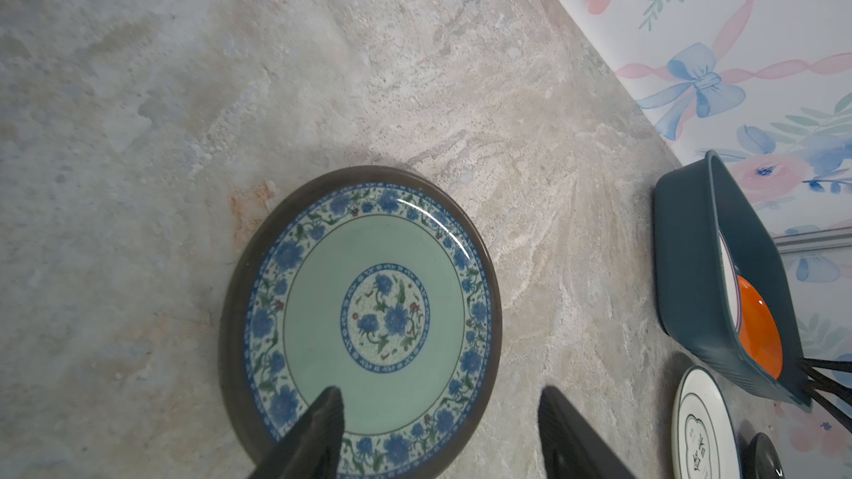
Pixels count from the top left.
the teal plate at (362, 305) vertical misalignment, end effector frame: 0.03 m down
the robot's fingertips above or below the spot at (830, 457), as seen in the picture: above
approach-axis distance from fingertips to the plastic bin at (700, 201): 0.28 m
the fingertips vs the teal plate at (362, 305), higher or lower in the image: lower
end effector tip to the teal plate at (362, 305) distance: 0.09 m
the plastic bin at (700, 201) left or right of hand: right
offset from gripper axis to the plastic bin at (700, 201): 0.30 m to the right / 0.06 m down
